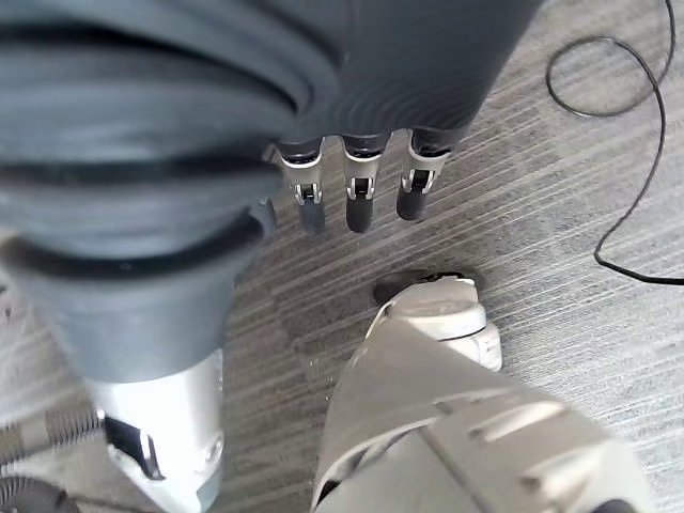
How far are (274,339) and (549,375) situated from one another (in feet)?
1.682

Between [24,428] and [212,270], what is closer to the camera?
[212,270]

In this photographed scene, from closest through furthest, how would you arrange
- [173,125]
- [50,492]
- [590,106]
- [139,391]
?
[173,125], [139,391], [50,492], [590,106]

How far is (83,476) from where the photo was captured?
2.702 ft

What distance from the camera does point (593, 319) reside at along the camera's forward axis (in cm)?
56.7

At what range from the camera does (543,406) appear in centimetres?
15.2

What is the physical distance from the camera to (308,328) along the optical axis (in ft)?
2.221

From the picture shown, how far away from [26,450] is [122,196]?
437mm

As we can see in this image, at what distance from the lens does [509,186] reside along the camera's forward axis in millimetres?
571

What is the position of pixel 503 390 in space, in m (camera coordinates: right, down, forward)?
(0.090, 0.059, 0.170)

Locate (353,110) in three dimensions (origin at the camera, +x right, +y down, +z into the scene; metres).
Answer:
(0.007, -0.043, 0.089)

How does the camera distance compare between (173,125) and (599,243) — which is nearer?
(173,125)

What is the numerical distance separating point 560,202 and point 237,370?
0.683 meters

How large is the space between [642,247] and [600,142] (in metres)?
0.182

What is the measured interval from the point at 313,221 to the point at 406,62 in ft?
0.554

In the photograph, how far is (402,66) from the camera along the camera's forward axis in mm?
77

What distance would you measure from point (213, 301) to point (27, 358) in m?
1.062

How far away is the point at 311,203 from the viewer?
214 millimetres

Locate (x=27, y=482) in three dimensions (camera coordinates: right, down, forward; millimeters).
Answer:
(-283, 198, 313)

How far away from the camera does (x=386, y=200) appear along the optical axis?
61.5 centimetres

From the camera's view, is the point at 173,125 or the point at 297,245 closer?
the point at 173,125

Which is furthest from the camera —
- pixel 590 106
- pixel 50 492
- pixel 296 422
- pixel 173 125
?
pixel 296 422

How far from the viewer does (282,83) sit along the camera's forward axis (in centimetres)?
6.1
